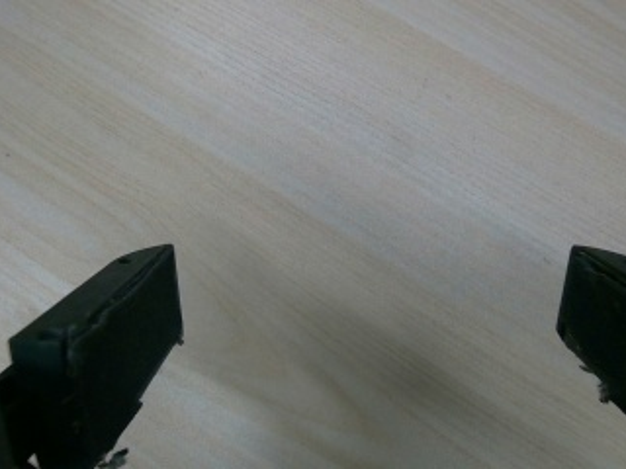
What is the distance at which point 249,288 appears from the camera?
0.138 m

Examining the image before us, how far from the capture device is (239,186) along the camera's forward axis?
0.145m

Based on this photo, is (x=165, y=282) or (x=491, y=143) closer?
(x=165, y=282)

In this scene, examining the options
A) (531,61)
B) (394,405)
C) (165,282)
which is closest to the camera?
(165,282)

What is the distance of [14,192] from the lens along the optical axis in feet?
0.484

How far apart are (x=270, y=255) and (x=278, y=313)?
1.9 cm

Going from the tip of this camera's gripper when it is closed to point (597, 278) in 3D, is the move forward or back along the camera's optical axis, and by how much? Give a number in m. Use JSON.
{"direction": "back", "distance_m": 0.036}

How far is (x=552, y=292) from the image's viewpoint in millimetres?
134

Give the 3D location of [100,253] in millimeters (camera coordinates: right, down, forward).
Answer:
(-69, 6, 142)

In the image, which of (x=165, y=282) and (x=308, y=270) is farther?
(x=308, y=270)

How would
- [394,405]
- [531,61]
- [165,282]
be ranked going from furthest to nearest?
[531,61], [394,405], [165,282]

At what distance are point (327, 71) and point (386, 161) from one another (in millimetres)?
40

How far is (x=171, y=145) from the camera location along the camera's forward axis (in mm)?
149

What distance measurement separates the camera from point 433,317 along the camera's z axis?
0.439ft

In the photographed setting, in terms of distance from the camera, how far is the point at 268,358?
133 millimetres

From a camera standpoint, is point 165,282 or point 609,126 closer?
point 165,282

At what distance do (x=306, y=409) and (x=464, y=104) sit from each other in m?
0.116

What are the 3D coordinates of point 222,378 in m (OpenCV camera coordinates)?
(-0.028, 0.044, 0.133)

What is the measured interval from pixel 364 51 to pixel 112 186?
0.100 metres

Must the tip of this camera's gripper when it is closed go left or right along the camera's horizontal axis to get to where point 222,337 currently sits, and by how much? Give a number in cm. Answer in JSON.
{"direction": "left", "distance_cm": 4.2}

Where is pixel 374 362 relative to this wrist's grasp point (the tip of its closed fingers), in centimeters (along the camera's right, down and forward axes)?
(0.5, 3.4, 2.0)

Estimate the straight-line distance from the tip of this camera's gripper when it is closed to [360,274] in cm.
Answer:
2.6

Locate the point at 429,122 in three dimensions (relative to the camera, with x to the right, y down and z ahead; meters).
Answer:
(0.041, -0.039, 0.147)

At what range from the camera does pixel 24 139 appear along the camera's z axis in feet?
0.496

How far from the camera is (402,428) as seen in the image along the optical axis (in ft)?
0.419

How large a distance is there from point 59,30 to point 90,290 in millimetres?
133

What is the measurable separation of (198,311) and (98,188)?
0.180 ft
